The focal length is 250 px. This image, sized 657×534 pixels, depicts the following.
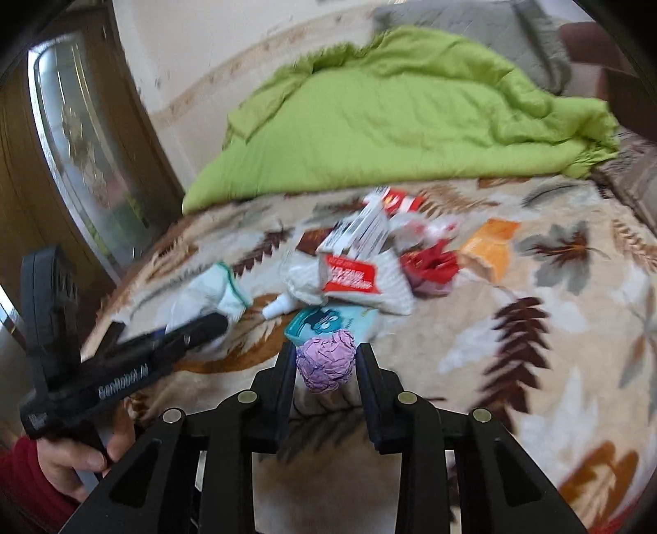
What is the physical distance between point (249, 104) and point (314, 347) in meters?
0.835

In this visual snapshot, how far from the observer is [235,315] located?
203 mm

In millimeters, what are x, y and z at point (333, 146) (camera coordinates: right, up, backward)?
(21, 317, -521)

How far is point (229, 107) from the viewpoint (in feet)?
2.755

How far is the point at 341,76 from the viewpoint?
0.560 m

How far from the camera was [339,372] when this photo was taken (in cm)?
11.6

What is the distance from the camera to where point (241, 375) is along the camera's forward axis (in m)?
0.224

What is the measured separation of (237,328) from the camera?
0.914ft

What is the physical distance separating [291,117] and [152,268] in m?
0.544

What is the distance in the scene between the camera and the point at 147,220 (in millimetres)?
939

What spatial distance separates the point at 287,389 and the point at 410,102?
0.656 meters

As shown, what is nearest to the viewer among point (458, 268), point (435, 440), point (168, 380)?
point (435, 440)

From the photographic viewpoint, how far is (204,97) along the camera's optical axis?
812 mm

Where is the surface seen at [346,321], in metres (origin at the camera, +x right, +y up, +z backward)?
(0.019, -0.032, -0.215)

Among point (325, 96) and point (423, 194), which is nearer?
point (423, 194)

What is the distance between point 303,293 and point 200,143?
1173mm

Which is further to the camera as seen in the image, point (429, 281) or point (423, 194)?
point (423, 194)
